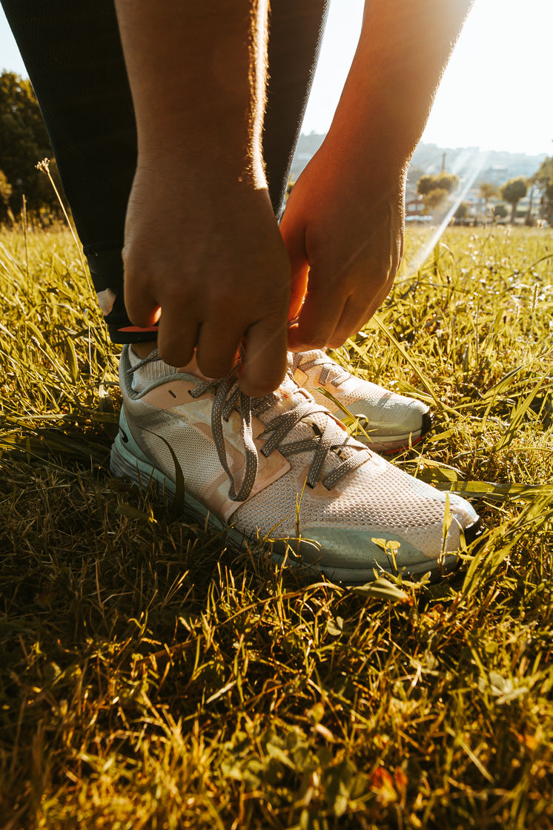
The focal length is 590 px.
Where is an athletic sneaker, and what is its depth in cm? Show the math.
Location: (282, 476)
Opposite edges: (124, 402), (454, 553)
Size in the image = √((454 − 124)² + (553 − 402)²) = 363 px
Physical size ≈ 25.5 cm
Depth = focal length × physical size ÷ size in the image = 590 × 25.5 ÷ 363 = 41.4 cm
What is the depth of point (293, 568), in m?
0.375
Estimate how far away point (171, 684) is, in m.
0.307
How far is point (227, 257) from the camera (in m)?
0.296
